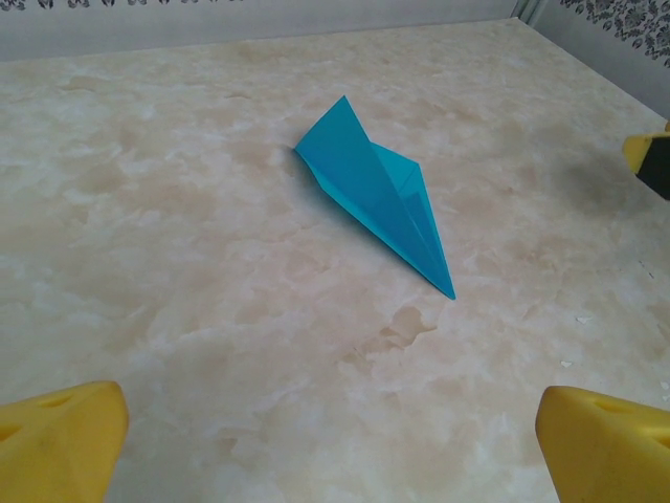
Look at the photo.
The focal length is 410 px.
Which is the more faraway one, the spot at pixel (442, 397) or the paper plane seen at (383, 199)?
The paper plane seen at (383, 199).
Need the farther of the spot at pixel (632, 457) and the spot at pixel (300, 290) from the camera.
The spot at pixel (300, 290).
Can you estimate how far the paper plane seen at (383, 199) is from the spot at pixel (380, 321) (cm)?
10.3 cm.
how far away is the spot at pixel (650, 356) from the camera in this shot
Use cm.
33.4 cm.
How far away does the spot at pixel (62, 22) sit from the point where this was shot (cm)?
44.1 cm.
